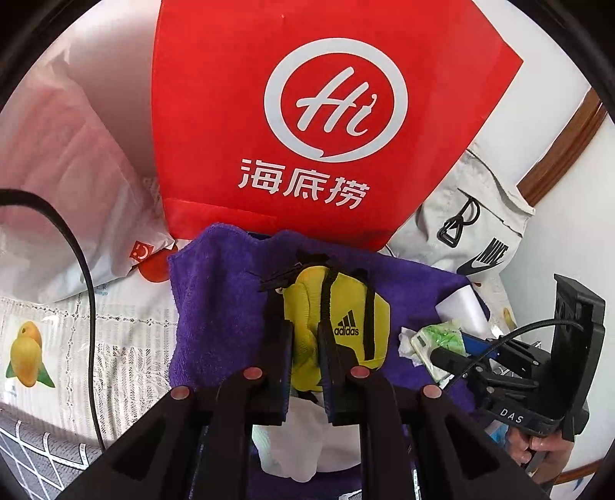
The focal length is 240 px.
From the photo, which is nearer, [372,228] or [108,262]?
[108,262]

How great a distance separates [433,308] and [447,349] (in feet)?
0.336

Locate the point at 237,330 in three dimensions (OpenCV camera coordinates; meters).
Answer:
(-0.050, 0.049, 0.173)

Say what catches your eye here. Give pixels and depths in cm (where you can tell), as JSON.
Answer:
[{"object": "fruit-print tablecloth", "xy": [77, 327]}, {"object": "translucent plastic bag", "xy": [57, 173]}, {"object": "red paper bag", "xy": [327, 115], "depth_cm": 11.7}, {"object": "purple towel", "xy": [218, 307], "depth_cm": 16.9}, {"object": "green pack", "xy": [438, 339], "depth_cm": 18.7}]

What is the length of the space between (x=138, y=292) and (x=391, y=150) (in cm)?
22.9

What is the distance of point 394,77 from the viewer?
93mm

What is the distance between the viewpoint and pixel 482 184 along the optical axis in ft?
0.666

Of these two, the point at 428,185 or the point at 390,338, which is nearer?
the point at 428,185

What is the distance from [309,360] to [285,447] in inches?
1.90

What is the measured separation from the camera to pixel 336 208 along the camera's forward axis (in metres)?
0.187

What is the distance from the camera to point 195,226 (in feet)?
0.635

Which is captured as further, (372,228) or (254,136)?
(372,228)

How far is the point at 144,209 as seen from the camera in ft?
0.572

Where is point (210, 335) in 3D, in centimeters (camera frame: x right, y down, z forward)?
(-6.5, 4.7, 15.1)

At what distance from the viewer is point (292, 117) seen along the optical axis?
0.385 ft

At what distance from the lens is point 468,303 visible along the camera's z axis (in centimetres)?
22.4

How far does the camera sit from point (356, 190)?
17.1 centimetres

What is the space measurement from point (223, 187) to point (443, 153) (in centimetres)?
16.8
